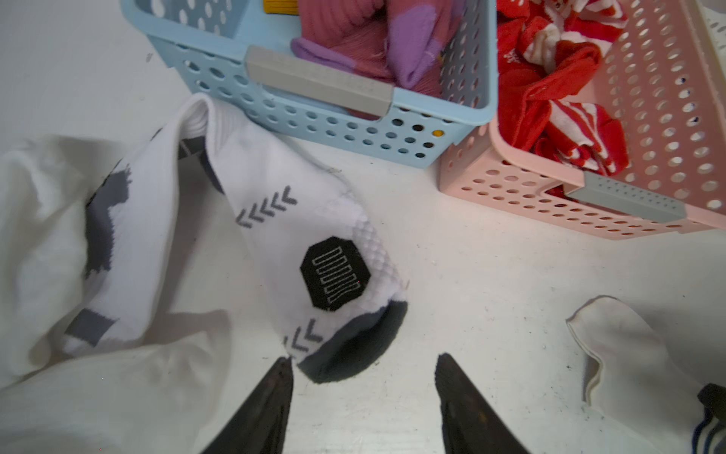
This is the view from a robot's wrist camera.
Calculate the tool-frame translation, excluding approach, that aligns the gripper with the pink basket @ (659,86). No need to be exact. Tell me briefly. About 293 mm right and 87 mm up.
Calculate the tool-frame translation, excluding approach, that aligns the gripper with the blue basket @ (202,35). No need to be exact. Tell me briefly. About 81 mm left and 109 mm up.
How far forward of the tool tip is the blue basket @ (202,35), along the tool axis? No need to be exact. Tell me briefly. 93 mm or so.
How far off is the pink basket @ (659,86) from whoever took this picture? No need to be exact. Answer in a sentence. The pink basket @ (659,86) sits about 250 mm away.
